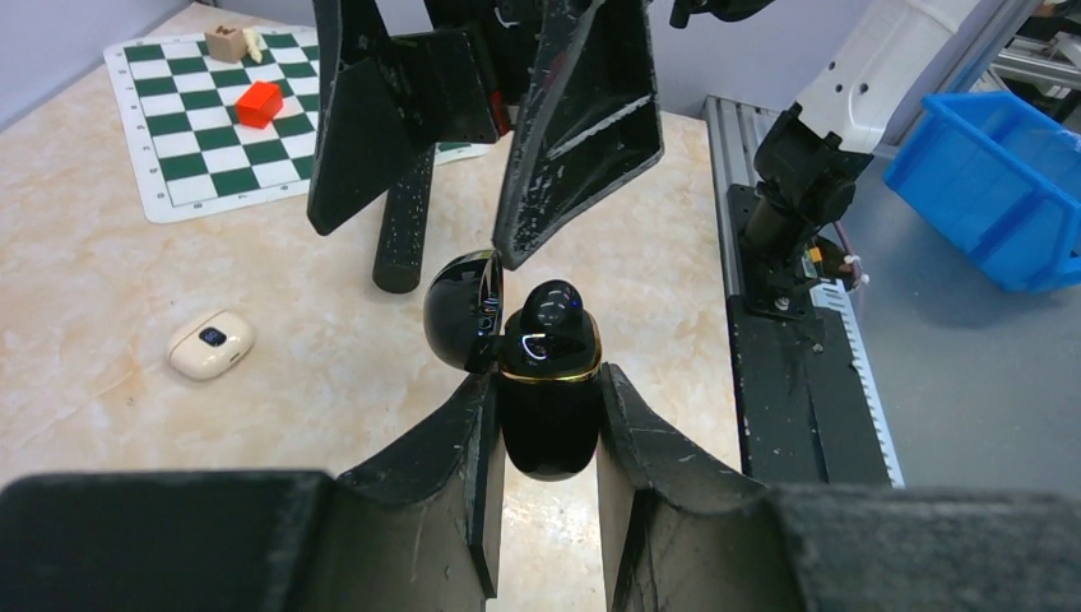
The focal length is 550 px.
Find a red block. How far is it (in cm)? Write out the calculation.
Pixel: (259, 103)
Edge pixels: (241, 123), (279, 86)
Span in the image = √((279 - 241)² + (123 - 86)²) = 53 px
Actual span ≈ 5.7 cm
Distance from the camera = focal length · actual span / span in the image = 550 · 5.7 / 53 = 59.2 cm
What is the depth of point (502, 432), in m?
0.120
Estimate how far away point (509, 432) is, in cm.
11.8
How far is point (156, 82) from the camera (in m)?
0.600
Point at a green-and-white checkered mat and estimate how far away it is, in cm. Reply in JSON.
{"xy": [177, 160], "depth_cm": 52.7}
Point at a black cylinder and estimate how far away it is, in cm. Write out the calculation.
Pixel: (406, 225)
Edge pixels: (384, 215), (426, 221)
Span in the image = √((426 - 384)² + (221 - 215)²) = 42 px
Actual span ≈ 3.6 cm
Distance from the camera = focal length · actual span / span in the image = 550 · 3.6 / 42 = 47.1 cm
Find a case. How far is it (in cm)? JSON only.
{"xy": [547, 427], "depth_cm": 11.3}
